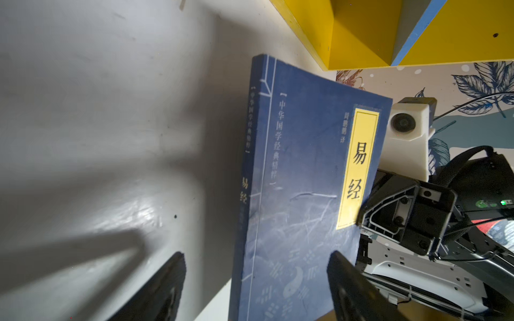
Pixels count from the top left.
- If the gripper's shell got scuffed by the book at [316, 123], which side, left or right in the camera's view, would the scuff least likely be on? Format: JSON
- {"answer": "left"}
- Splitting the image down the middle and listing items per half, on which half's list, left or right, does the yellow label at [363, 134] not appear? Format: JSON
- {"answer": "left"}
